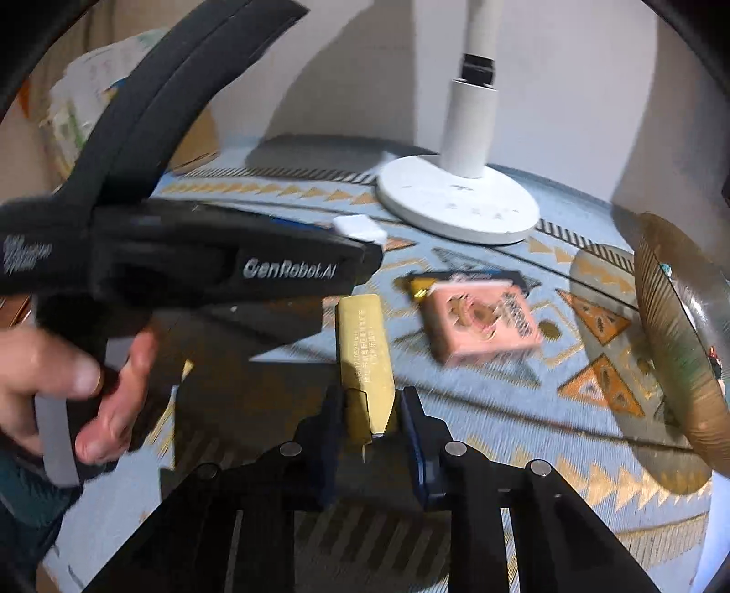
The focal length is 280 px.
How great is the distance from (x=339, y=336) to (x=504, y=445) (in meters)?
0.096

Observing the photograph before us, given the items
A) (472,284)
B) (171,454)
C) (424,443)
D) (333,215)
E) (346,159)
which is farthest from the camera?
(346,159)

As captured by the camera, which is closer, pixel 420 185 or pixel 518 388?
pixel 518 388

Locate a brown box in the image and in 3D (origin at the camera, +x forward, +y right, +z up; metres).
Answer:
(195, 141), at (0.298, -0.260, 0.275)

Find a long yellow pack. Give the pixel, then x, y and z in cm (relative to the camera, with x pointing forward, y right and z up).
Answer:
(365, 337), at (13.0, -0.1, -0.7)

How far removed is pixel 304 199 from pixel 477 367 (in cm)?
20.9

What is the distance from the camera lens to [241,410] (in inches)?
4.89

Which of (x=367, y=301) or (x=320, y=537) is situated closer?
(x=320, y=537)

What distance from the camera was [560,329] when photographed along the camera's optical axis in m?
0.156

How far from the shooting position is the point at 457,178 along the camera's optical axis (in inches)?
9.45

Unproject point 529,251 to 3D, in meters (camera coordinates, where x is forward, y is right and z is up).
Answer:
(0.203, 0.135, 0.061)

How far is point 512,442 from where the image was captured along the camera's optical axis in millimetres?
115

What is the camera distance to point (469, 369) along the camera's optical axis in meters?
0.139

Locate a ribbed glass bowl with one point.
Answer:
[675, 328]

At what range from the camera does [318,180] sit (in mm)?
264

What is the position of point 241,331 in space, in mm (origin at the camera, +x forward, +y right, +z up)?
(152, -74, -5)

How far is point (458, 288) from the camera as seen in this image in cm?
14.7

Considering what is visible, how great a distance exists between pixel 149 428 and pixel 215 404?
0.047 m

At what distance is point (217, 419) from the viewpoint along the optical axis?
0.120m

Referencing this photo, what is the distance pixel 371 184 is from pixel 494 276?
16.0 centimetres

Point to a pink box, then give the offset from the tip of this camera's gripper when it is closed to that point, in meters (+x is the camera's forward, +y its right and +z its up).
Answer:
(483, 325), offset (0.003, 0.057, 0.036)
